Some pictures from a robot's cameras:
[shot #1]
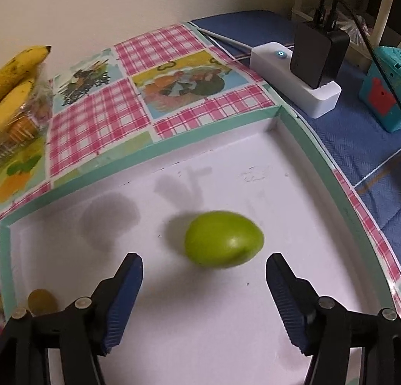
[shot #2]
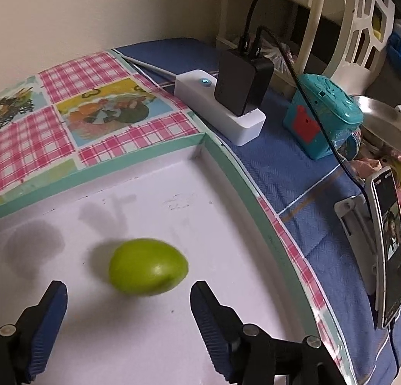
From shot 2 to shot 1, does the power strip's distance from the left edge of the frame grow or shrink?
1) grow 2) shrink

1

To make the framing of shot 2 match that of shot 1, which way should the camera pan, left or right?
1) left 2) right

1

